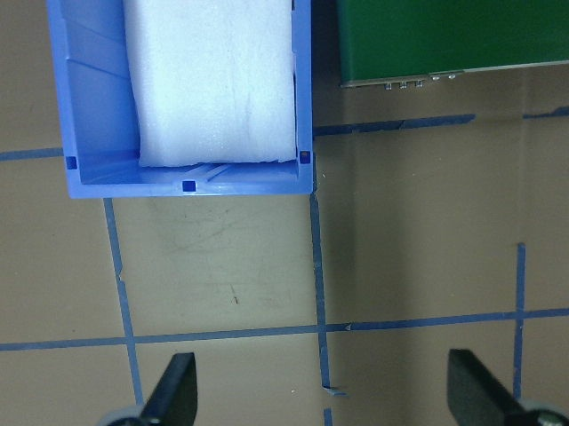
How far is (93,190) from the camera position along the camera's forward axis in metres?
0.340

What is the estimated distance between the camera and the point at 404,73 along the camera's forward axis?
0.378 metres

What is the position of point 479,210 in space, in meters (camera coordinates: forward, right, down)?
(0.479, 0.224, -0.005)

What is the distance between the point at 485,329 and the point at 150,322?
0.415 meters

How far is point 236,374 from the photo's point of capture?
1.723 ft

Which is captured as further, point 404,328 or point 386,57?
point 404,328

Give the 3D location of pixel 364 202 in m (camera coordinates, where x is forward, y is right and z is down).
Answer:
(0.479, 0.090, -0.014)

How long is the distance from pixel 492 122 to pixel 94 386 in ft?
1.915

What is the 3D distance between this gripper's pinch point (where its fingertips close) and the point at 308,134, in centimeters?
20.8

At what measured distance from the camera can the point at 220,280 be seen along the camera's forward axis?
0.501 m

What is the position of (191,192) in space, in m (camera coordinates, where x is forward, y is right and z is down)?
(0.337, -0.078, -0.018)

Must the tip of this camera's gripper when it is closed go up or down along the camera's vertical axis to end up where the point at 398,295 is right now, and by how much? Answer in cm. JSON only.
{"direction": "down", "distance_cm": 4.0}

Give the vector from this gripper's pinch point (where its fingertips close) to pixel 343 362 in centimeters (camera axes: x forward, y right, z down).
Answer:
(35.9, 5.9, 12.9)

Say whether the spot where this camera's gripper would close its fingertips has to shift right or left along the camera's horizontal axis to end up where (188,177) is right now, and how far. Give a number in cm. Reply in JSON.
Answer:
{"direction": "left", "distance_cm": 9.7}

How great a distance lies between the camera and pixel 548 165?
1.532 ft

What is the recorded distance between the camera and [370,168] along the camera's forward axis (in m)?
0.471

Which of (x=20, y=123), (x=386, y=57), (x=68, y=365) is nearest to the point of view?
(x=386, y=57)

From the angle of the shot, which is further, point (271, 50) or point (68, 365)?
point (68, 365)

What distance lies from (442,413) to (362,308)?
0.180 meters

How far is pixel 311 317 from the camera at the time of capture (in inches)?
20.00

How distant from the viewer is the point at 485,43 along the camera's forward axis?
373 mm

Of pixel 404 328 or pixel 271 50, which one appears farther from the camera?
pixel 404 328

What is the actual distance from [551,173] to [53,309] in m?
0.616

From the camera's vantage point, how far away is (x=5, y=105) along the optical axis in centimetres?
46.5

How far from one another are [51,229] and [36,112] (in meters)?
0.137

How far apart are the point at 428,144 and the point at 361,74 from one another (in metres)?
0.135

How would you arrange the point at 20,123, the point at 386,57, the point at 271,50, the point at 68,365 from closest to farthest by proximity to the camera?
the point at 386,57
the point at 271,50
the point at 20,123
the point at 68,365
